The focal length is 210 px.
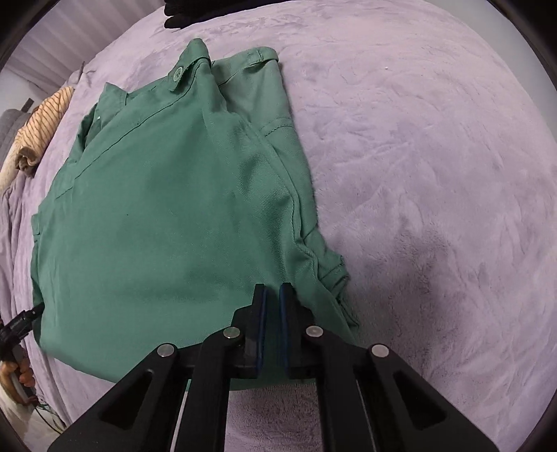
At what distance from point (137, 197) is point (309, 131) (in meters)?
0.135

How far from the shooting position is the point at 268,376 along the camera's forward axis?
99 millimetres

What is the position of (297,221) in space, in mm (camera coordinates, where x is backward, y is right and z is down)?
(-112, 13, -8)

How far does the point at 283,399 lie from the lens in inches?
3.78

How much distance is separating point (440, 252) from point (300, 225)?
8.0 centimetres

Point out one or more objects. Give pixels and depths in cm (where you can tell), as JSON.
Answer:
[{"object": "folded black garment", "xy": [177, 13]}, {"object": "jacket", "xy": [167, 194], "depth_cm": 13.4}, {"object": "striped beige garment", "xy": [41, 125]}]

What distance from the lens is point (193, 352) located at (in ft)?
0.227

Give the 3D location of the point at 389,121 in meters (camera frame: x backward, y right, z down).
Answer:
(-0.111, 0.077, -0.076)

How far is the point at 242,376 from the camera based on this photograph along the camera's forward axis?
0.206ft

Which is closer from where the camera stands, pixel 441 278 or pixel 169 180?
pixel 441 278

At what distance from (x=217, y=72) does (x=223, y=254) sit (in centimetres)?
16.9

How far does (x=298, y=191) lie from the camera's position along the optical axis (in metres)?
0.118

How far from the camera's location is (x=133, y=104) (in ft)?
0.522

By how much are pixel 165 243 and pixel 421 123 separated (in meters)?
0.189

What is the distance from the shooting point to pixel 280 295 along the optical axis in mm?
104

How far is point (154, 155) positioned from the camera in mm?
141

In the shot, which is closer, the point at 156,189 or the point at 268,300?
the point at 268,300

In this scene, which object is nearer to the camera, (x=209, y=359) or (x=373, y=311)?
(x=209, y=359)
